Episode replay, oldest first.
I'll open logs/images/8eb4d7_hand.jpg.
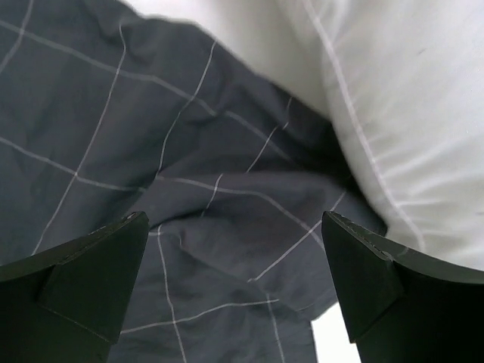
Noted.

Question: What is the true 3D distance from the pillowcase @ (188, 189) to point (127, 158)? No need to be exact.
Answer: About 7cm.

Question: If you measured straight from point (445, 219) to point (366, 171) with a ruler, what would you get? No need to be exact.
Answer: Roughly 6cm in a straight line.

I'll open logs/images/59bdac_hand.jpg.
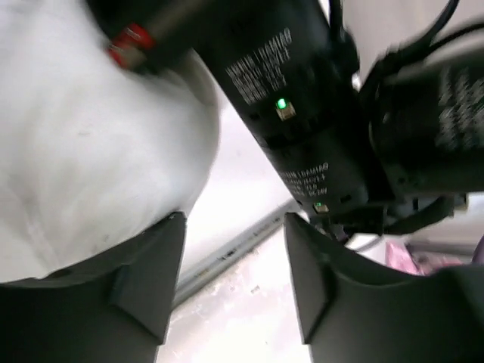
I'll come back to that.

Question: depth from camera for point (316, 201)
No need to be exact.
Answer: Depth: 15cm.

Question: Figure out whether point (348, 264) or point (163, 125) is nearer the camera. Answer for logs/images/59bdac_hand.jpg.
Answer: Point (348, 264) is in front.

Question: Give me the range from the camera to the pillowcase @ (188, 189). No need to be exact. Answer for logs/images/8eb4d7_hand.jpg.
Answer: Close to 23cm.

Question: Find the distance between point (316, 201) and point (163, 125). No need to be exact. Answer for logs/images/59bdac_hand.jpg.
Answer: Looks like 9cm.

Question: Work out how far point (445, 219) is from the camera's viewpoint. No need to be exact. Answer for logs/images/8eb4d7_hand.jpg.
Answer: About 18cm from the camera.

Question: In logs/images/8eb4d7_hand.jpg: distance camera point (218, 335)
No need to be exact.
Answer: That's 27cm.

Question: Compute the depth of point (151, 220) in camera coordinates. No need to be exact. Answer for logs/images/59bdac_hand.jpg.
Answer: Somewhere near 13cm.

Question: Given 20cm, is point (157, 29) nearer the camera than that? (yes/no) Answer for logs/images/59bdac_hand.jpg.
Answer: yes

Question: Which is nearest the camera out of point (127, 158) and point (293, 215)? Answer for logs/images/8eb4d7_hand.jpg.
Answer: Closer: point (293, 215)

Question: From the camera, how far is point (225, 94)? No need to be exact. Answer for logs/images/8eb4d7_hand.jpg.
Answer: Depth: 26cm.

